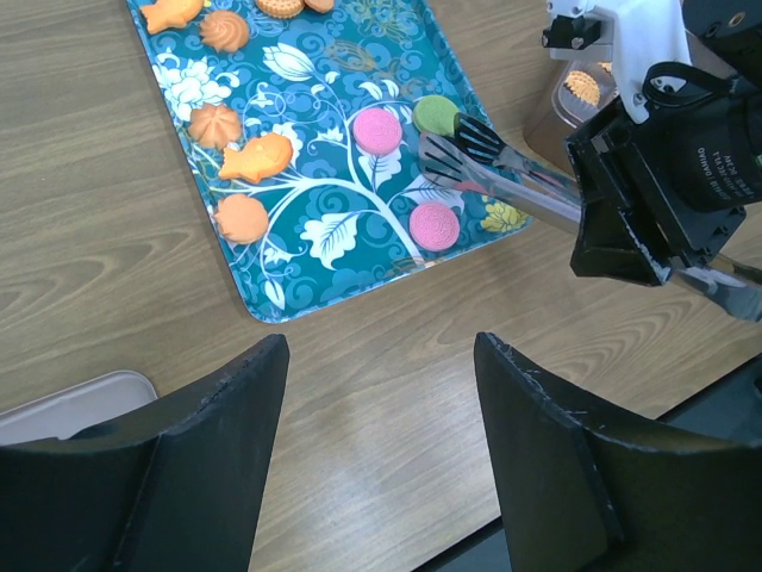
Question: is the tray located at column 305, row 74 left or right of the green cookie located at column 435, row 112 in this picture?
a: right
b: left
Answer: b

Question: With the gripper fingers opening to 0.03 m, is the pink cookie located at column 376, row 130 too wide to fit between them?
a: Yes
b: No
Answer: a

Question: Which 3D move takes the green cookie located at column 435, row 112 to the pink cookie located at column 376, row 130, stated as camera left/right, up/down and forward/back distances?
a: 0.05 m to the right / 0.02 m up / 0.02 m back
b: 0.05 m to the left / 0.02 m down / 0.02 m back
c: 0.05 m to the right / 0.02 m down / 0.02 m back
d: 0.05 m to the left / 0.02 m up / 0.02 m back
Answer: b

